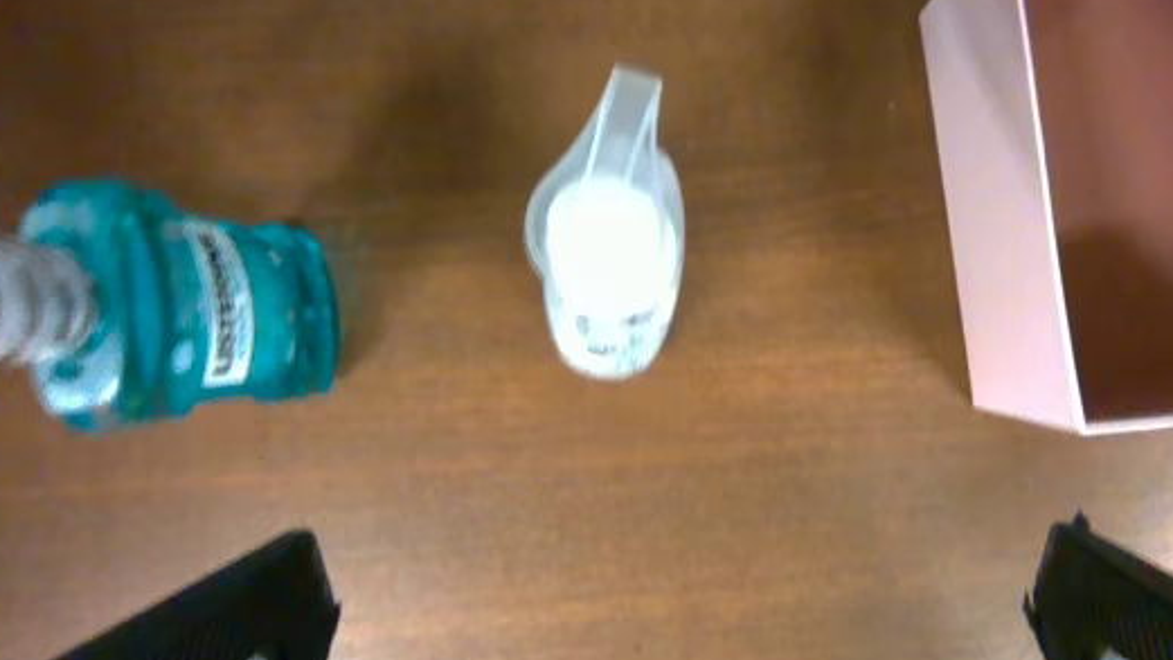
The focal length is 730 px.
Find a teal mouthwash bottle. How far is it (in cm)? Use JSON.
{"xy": [158, 307], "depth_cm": 21.9}
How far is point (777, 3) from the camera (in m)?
0.353
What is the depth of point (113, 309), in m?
0.208
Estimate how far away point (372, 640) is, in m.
0.338
